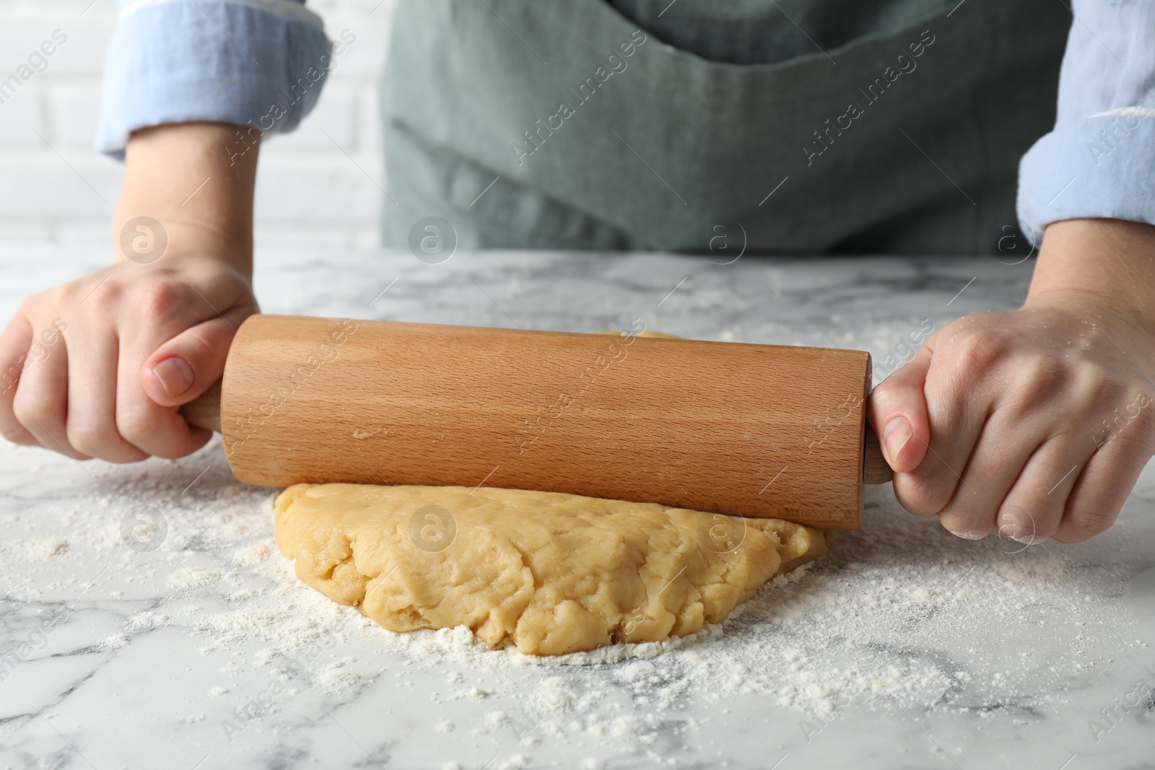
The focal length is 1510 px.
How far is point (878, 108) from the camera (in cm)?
77.0
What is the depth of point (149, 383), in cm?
57.3
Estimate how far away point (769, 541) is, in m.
0.54
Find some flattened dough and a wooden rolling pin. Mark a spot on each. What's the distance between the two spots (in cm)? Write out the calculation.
Flattened dough: pixel (530, 562), depth ≈ 51.9 cm
Wooden rolling pin: pixel (550, 413), depth ≈ 55.2 cm
Difference across the image ≈ 5.1 cm
Depth difference = 55.2 - 51.9 = 3.3 cm
Distance = √(difference across the image² + depth difference²) = √(5.1² + 3.3²) = 6.1 cm
